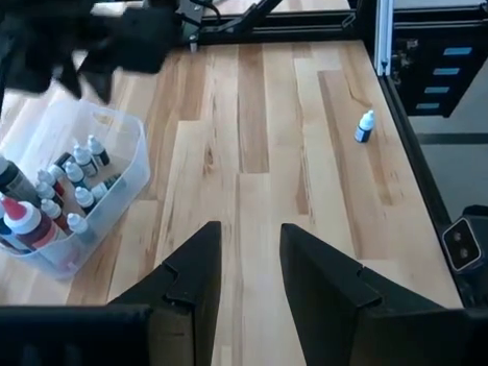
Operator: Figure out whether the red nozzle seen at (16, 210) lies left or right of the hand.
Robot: The red nozzle seen at (16, 210)? left.
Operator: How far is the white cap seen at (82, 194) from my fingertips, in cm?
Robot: Close to 33.7 cm.
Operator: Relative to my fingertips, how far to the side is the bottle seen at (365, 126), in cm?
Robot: Approximately 17.9 cm right.
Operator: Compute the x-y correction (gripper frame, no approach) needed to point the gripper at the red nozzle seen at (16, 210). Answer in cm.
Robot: You'd move 20.8 cm left and 7.7 cm down.
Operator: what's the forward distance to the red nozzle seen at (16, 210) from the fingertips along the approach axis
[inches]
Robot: About 7.5 in, forward only.
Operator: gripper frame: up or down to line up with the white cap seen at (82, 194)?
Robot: The gripper should go down.
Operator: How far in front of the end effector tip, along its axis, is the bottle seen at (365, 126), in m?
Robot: I'd say 0.360 m.
